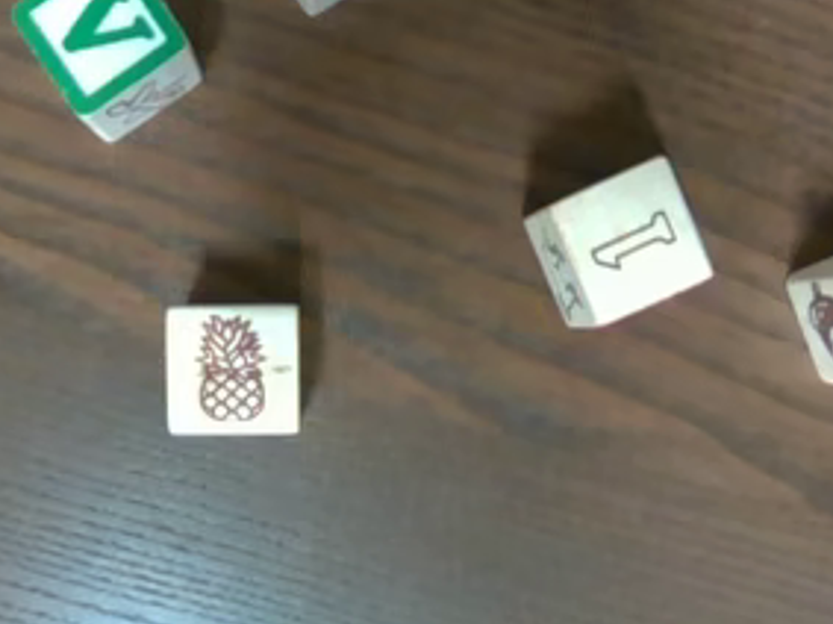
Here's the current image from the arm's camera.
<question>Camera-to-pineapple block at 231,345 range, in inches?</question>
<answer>~8.6 in</answer>
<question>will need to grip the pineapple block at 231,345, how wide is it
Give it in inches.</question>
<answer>~1.2 in</answer>
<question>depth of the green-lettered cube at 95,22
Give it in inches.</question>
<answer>~8.4 in</answer>
